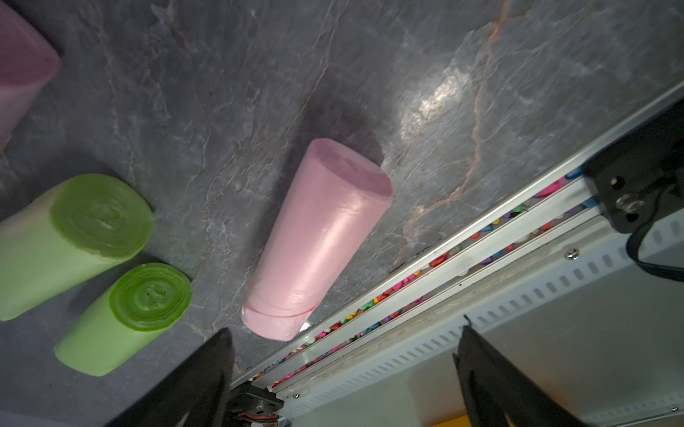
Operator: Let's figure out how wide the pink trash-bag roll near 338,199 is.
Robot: 4.5 cm
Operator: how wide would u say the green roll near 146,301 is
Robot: 4.3 cm
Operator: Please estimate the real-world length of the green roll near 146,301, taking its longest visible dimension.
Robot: 11.0 cm
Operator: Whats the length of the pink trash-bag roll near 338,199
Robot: 12.6 cm
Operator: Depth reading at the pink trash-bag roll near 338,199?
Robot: 11.1 cm
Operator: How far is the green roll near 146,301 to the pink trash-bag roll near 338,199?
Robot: 16.0 cm
